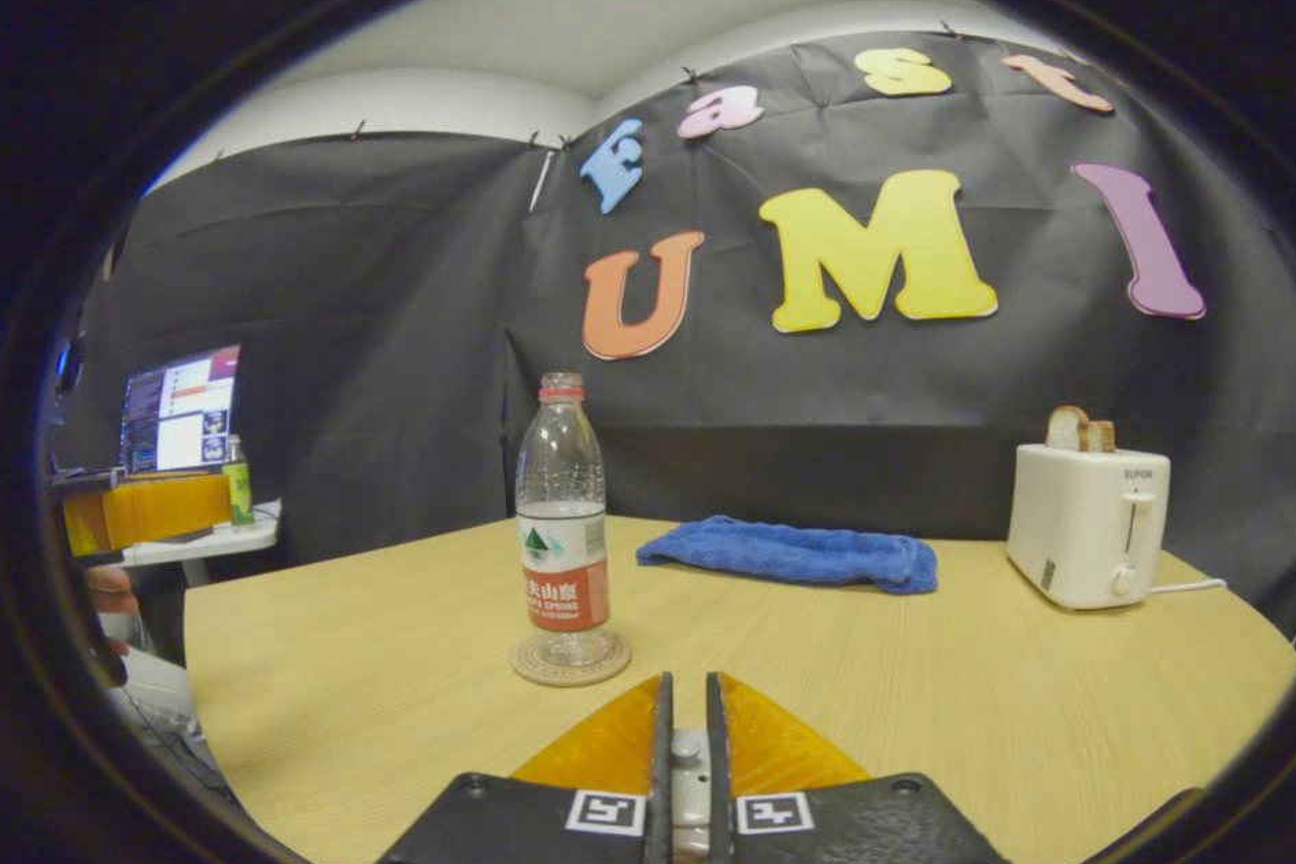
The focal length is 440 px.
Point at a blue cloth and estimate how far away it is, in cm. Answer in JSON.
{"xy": [785, 553], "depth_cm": 52.0}
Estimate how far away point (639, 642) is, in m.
0.33
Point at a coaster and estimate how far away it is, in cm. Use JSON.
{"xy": [535, 669], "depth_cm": 26.8}
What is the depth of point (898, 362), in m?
0.58
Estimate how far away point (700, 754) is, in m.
0.09
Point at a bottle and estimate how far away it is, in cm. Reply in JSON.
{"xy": [560, 475], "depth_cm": 25.6}
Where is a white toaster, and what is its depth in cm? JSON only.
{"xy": [1071, 512], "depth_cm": 29.2}
